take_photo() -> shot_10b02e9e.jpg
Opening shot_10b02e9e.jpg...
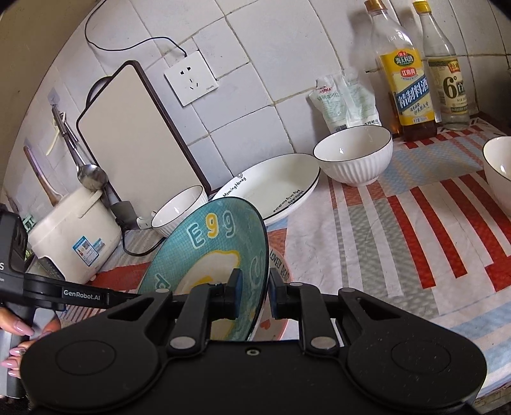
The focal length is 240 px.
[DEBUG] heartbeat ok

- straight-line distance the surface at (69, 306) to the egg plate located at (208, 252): 0.541 meters.
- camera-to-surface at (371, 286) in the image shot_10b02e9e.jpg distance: 0.191 meters.
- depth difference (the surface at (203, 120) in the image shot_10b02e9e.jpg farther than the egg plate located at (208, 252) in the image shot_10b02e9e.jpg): 0.238 meters.
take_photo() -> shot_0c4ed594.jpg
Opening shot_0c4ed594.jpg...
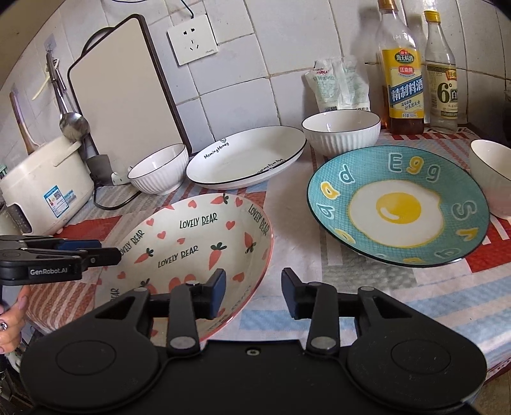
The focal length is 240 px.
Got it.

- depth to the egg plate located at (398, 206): 0.218 meters.
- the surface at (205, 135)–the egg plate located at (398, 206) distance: 0.423 meters.
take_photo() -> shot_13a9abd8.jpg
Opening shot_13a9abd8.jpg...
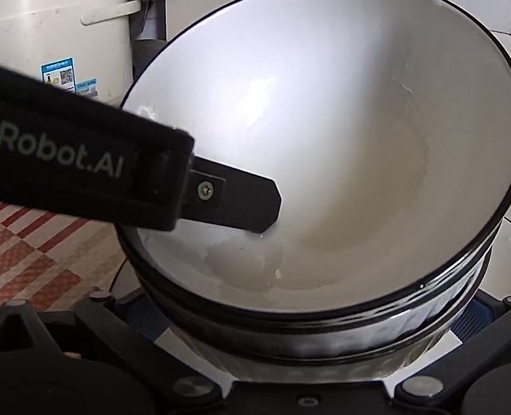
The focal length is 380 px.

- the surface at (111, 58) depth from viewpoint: 0.485 meters.
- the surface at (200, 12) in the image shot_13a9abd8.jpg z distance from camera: 0.483 meters.
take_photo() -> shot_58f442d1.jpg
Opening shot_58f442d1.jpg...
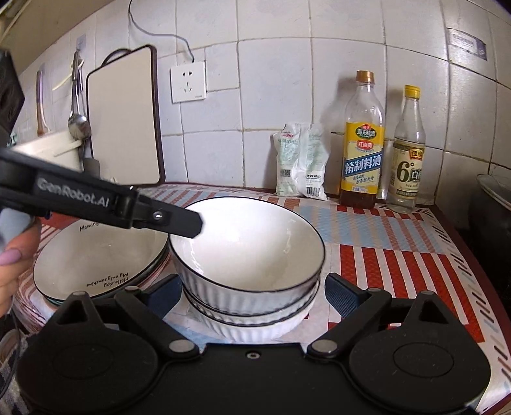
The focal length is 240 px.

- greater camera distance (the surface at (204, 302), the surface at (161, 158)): The surface at (161, 158).
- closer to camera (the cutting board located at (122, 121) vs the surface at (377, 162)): The surface at (377, 162).
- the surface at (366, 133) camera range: 0.381 meters.
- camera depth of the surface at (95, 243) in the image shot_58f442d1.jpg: 0.311 meters.
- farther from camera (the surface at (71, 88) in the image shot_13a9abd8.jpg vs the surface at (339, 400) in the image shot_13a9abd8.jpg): The surface at (71, 88) in the image shot_13a9abd8.jpg.
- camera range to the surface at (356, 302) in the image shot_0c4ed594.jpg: 0.085 meters.
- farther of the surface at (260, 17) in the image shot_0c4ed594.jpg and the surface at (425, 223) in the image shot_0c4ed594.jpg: The surface at (260, 17) in the image shot_0c4ed594.jpg.
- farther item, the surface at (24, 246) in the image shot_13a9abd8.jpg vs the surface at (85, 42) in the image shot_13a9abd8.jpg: The surface at (85, 42) in the image shot_13a9abd8.jpg.
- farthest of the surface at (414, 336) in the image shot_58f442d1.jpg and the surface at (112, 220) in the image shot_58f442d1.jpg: The surface at (112, 220) in the image shot_58f442d1.jpg.
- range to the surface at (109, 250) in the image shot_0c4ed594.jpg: 0.207 meters.
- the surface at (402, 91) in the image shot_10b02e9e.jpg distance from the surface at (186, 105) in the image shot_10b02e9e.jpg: 0.413 meters.
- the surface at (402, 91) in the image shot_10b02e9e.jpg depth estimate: 0.287 meters.
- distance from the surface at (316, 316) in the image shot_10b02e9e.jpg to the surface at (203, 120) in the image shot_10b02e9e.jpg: 0.472 meters.
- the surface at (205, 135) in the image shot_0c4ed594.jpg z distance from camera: 0.501 meters.
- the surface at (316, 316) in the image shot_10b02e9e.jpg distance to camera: 0.071 meters.
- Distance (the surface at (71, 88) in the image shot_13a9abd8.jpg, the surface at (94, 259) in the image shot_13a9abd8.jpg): 0.251 meters.
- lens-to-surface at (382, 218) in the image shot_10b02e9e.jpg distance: 0.246 meters.
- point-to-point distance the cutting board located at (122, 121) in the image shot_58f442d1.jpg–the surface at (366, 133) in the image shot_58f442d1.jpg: 0.567 meters.
